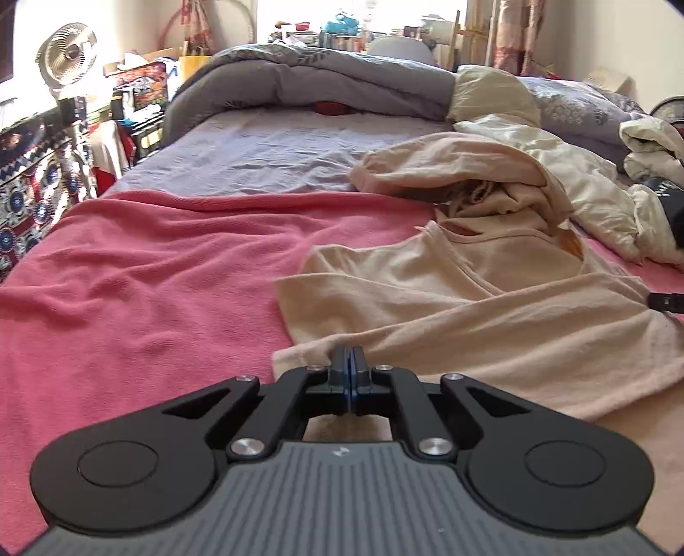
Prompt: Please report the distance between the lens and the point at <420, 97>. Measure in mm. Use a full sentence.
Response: Looking through the camera, the point at <420, 97> is about 728 millimetres away.

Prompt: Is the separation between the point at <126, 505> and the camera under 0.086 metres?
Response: Yep.

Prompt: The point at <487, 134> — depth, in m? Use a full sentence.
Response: In this image, the depth of the point at <487, 134> is roughly 0.527 metres.

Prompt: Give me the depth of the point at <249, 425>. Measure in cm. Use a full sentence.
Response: The estimated depth of the point at <249, 425> from the camera is 6.9 centimetres.

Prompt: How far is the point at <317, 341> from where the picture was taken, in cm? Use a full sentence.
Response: Along the camera's viewing axis, the point at <317, 341> is 17.0 centimetres out.

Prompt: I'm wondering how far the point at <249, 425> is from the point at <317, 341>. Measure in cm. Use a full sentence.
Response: The actual distance between the point at <317, 341> and the point at <249, 425> is close to 10.1 centimetres.

